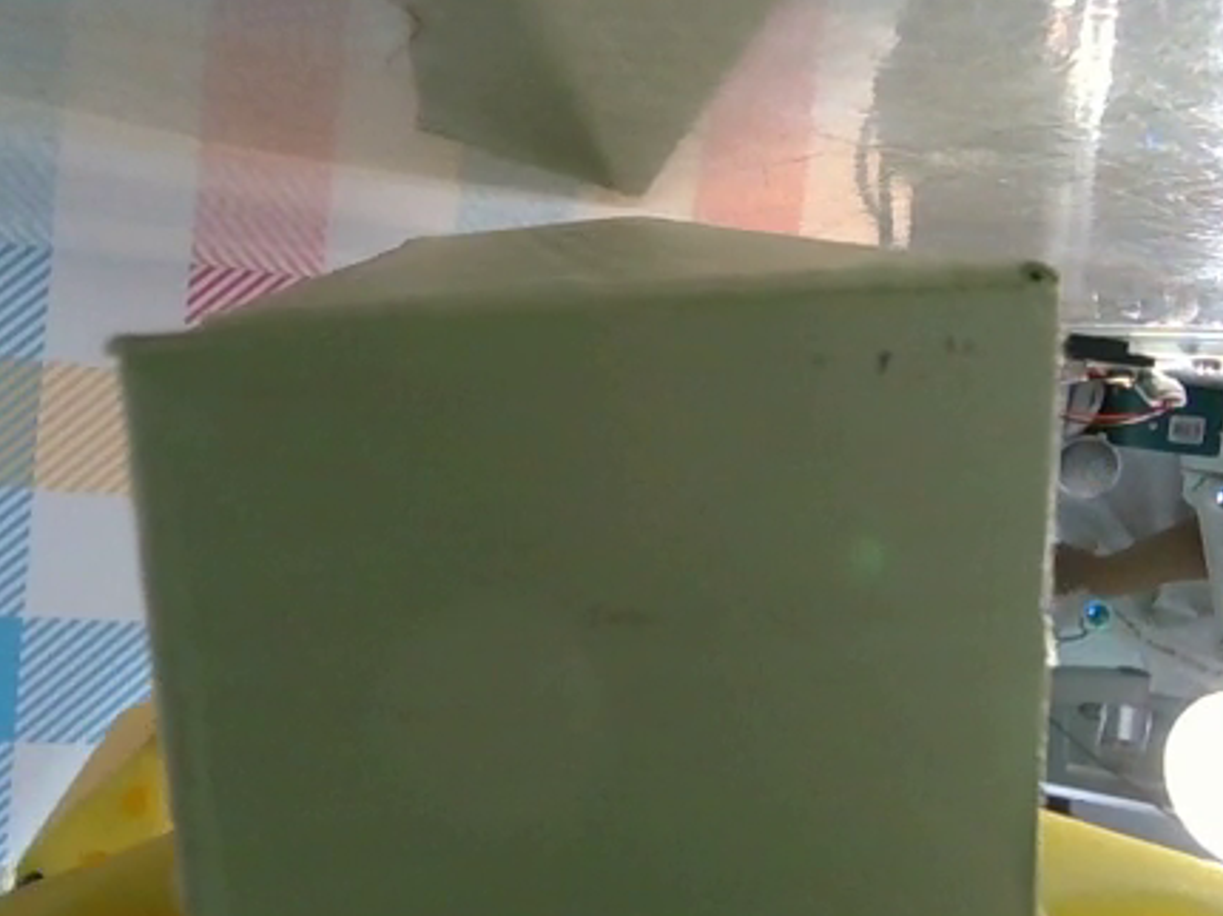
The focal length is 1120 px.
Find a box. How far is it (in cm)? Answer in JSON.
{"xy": [598, 669], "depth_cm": 5.3}
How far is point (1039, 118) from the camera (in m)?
0.099
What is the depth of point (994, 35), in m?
0.077
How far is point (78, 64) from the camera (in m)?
0.122
